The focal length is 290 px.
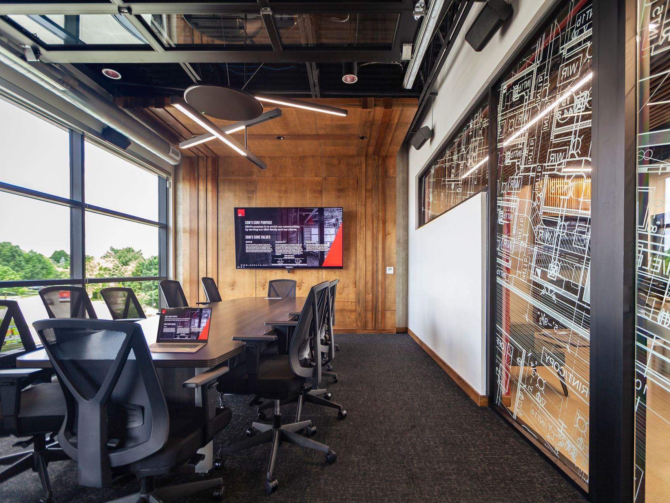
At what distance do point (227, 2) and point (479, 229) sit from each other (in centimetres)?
288

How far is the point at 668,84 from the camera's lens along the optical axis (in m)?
1.19

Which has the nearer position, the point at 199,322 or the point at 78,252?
the point at 199,322

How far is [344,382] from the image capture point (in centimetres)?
337

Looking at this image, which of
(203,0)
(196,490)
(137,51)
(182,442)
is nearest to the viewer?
(182,442)

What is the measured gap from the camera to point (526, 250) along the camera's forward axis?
2130mm

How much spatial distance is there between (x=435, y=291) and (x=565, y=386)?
95.6 inches

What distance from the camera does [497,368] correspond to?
2.59 m

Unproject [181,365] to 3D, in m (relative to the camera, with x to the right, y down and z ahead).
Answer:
(-0.78, 0.58, 1.52)

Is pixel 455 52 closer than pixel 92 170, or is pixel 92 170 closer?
pixel 455 52

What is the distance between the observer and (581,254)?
1.63 metres

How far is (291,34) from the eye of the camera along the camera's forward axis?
2.76m

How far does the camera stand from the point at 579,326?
64.4 inches

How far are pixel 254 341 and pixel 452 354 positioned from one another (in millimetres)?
2538

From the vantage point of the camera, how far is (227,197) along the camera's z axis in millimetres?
6307

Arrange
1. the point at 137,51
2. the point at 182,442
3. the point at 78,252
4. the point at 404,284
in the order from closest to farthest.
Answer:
the point at 182,442
the point at 137,51
the point at 78,252
the point at 404,284

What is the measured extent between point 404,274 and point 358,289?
1.02m

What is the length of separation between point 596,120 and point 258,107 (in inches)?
97.2

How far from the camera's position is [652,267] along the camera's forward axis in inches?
49.3

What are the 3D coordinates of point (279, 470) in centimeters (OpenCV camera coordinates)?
(-36, 143, 194)

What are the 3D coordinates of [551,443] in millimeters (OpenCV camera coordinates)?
(1437, 1269, 1914)

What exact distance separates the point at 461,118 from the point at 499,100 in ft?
2.26

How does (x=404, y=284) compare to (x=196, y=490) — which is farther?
(x=404, y=284)
